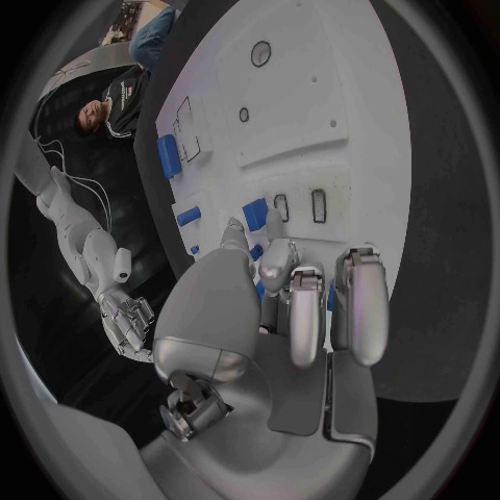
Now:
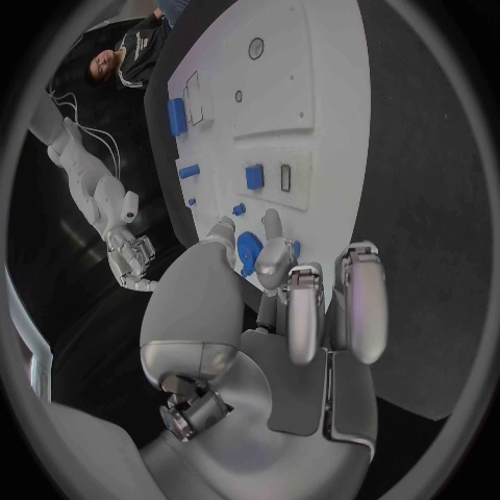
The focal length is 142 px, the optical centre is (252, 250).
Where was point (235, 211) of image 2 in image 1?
[252, 258]
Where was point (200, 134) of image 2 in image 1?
[197, 172]
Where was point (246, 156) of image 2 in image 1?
[260, 188]
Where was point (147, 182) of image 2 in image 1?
[145, 232]
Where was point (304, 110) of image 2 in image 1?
[336, 118]
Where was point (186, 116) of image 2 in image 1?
[180, 153]
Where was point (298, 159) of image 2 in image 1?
[334, 180]
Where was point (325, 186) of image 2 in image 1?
[368, 208]
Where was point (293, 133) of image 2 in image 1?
[321, 149]
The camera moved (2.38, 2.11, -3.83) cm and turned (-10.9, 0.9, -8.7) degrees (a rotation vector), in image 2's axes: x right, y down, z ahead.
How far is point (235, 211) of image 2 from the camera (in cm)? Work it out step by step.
In image 1: (252, 258)
Lens distortion: too large to triangulate
Depth ≈ 21.2 cm
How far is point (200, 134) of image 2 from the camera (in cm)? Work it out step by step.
In image 1: (197, 172)
Lens distortion: too large to triangulate
Depth ≈ 21.3 cm
